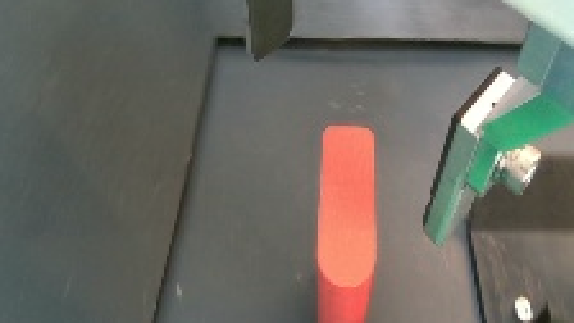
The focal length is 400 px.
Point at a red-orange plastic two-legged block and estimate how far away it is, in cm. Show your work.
Location: (347, 201)
Opposite edges: (319, 255), (375, 255)
Size in the image = 375 − 319 = 56 px
Real size ≈ 2.3 cm
Depth = focal length × real size / size in the image = 400 × 2.3 / 56 = 16.4 cm
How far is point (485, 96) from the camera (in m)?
0.11
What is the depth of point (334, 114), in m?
0.33
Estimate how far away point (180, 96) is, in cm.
31.1
